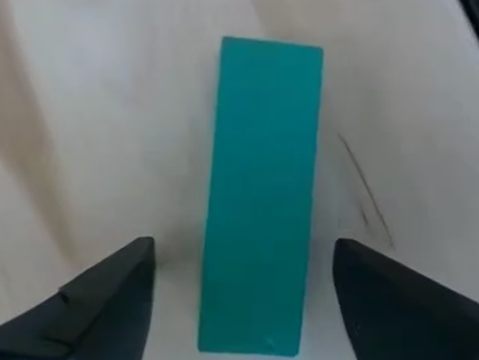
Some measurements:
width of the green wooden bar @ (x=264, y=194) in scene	2.4 cm.
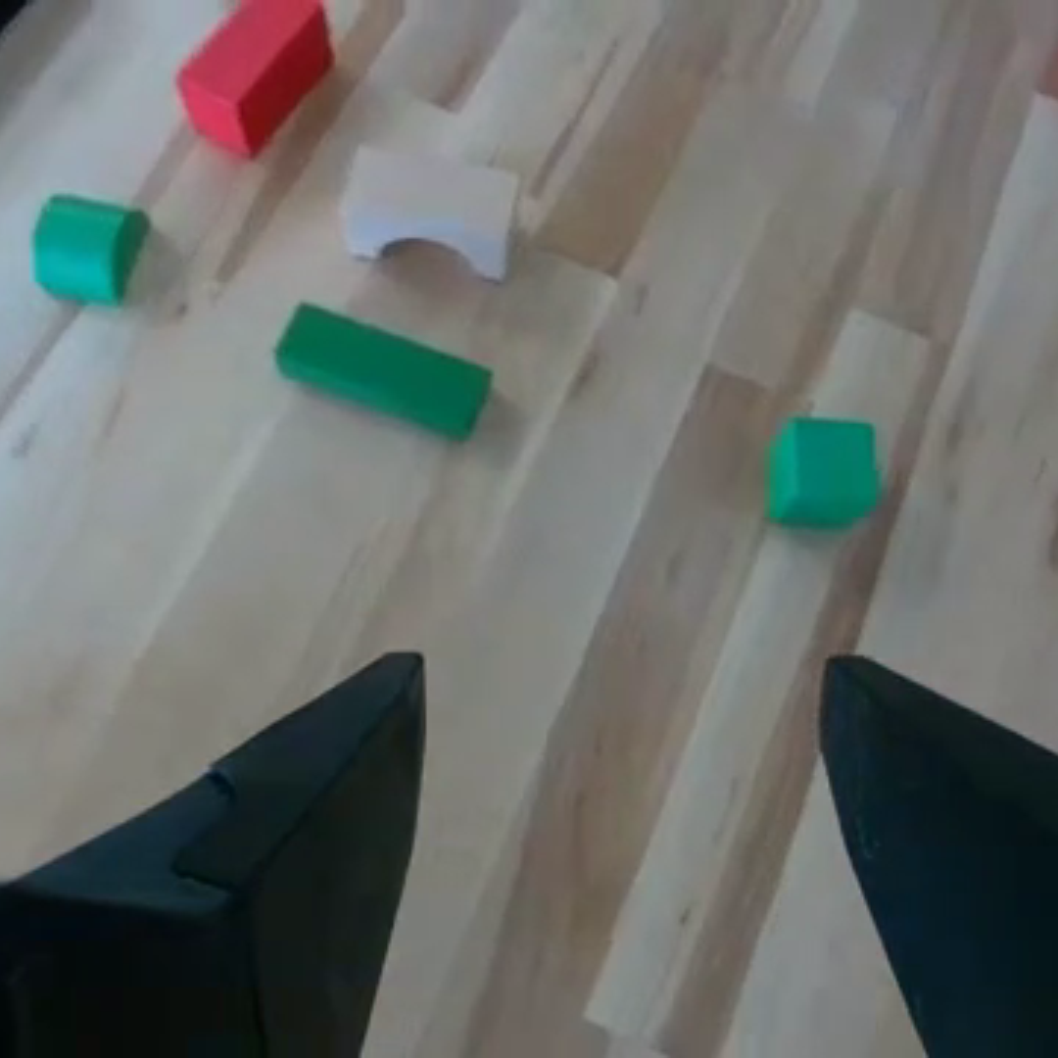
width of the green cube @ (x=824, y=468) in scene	3.8 cm.
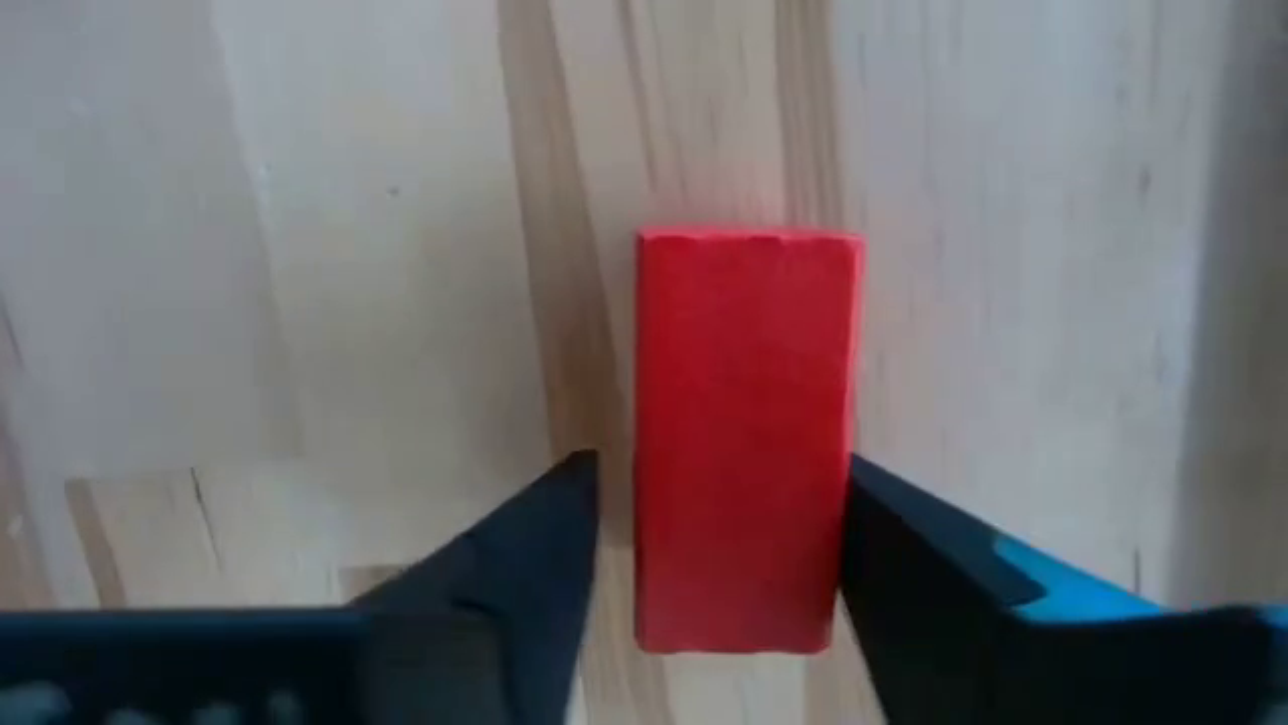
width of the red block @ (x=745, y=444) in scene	3.0 cm.
